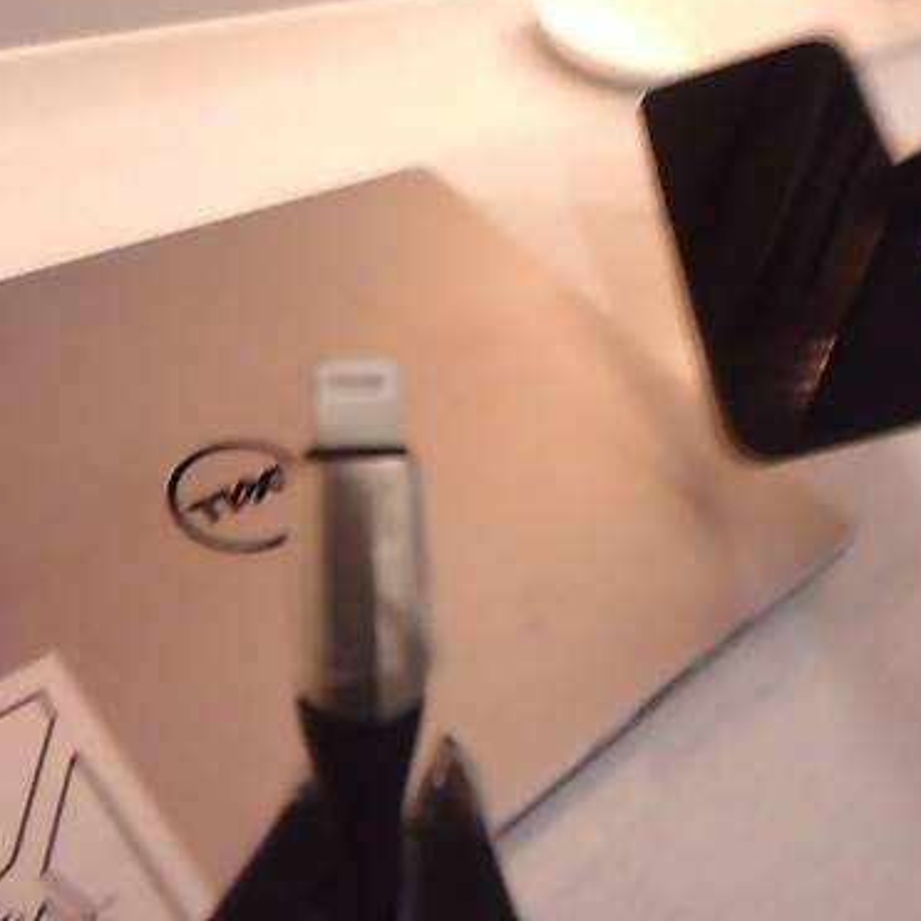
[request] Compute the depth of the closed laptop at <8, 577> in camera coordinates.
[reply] ~281 mm
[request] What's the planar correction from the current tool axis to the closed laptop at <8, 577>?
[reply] 114 mm to the left; 111 mm down
